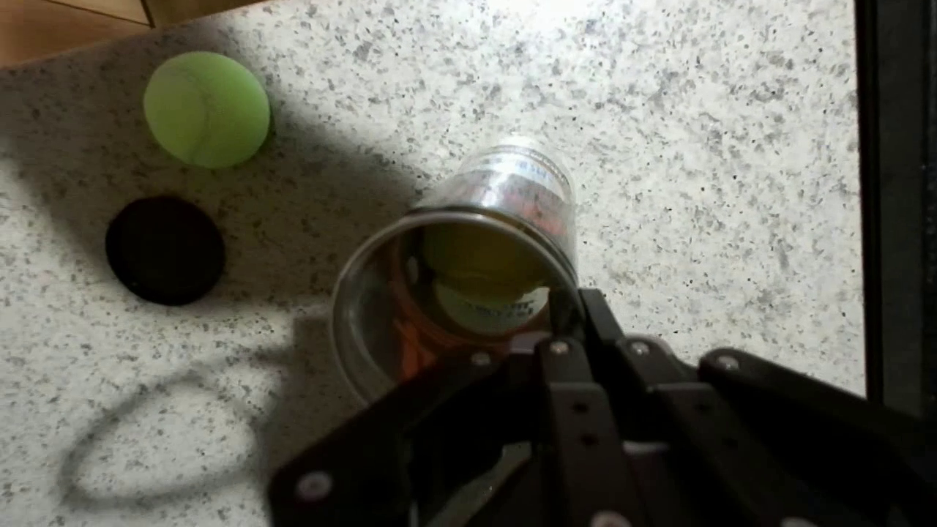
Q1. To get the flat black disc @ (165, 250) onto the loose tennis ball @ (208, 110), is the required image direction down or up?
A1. Up

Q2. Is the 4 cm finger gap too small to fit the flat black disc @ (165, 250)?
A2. Yes

